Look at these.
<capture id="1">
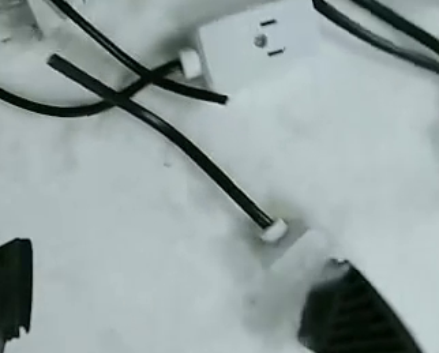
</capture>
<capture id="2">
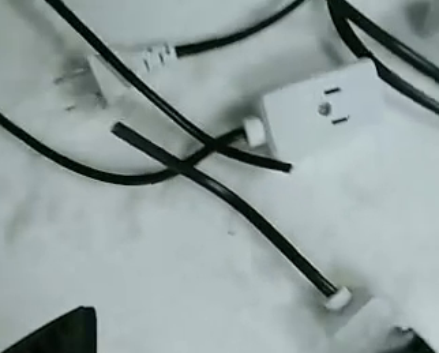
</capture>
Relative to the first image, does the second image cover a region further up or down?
up
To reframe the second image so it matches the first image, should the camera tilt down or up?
down
